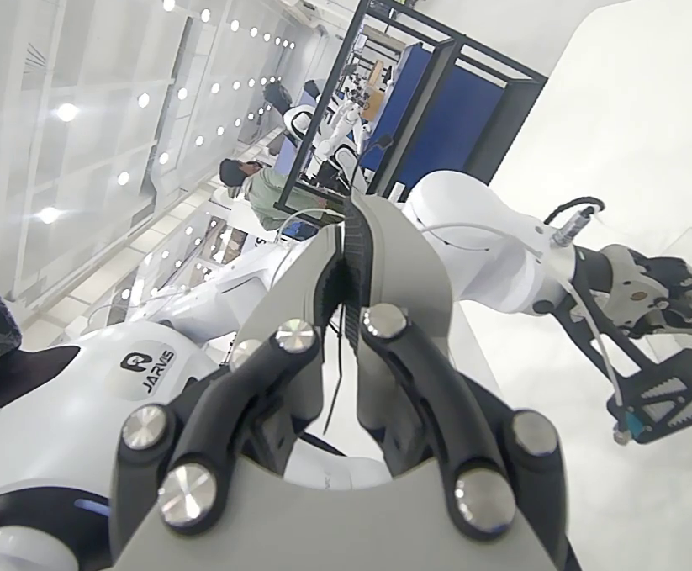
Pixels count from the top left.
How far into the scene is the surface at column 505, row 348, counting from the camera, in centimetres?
62.1 centimetres
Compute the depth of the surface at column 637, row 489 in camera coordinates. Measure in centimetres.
38.0 centimetres
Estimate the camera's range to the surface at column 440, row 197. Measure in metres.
0.282 metres
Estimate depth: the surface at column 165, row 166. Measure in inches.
234.0 inches
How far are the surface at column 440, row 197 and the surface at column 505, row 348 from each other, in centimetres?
40.8 centimetres
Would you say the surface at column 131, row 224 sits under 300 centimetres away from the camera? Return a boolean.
false
